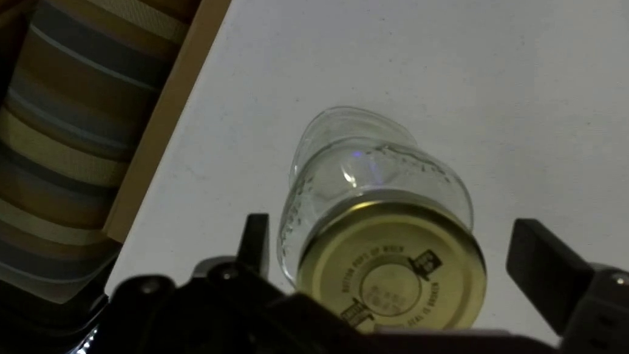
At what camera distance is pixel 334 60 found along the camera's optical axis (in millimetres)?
304

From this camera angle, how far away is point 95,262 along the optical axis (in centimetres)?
43.2

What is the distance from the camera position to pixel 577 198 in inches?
12.99

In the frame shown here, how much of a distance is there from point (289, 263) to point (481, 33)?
21.2cm

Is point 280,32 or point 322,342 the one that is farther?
point 280,32

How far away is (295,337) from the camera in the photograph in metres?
0.09

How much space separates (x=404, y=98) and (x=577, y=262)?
0.20 metres

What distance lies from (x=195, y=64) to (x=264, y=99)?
0.06m

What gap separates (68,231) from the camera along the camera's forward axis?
0.39 metres

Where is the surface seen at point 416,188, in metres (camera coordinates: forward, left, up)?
(0.164, -0.037, -0.004)

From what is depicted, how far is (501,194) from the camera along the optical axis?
33.0 centimetres

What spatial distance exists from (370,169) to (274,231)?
17.7cm

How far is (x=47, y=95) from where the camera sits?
35.8 cm

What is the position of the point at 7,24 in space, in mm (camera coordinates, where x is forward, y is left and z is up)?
(371, 255, 127)

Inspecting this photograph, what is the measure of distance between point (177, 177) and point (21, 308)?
41.8 cm

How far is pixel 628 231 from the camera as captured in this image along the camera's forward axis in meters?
0.34

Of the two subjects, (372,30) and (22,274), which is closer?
(372,30)

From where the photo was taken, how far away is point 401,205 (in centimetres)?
14.9

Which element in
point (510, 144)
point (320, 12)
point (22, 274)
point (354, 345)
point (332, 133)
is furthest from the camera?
point (22, 274)

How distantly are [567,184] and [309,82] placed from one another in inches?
7.94

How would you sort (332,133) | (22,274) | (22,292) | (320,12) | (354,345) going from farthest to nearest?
1. (22,292)
2. (22,274)
3. (320,12)
4. (332,133)
5. (354,345)

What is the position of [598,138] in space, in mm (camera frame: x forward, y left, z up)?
(317, -201, 28)

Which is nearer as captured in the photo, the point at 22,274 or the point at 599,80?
the point at 599,80
